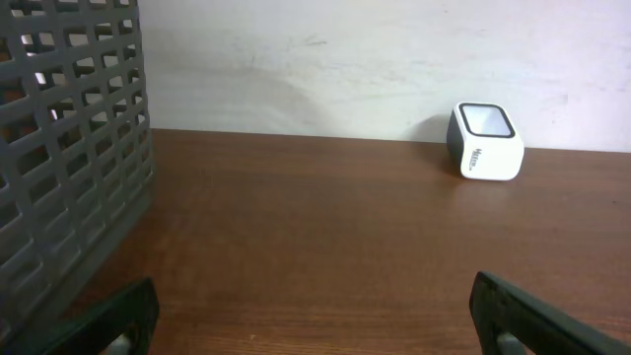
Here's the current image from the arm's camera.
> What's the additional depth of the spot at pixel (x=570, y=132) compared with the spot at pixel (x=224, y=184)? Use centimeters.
approx. 13.5 cm
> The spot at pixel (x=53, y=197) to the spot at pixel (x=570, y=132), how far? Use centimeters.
approx. 77.3 cm
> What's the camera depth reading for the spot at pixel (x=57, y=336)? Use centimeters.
approx. 6.2 cm
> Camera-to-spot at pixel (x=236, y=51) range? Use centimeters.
approx. 56.9 cm
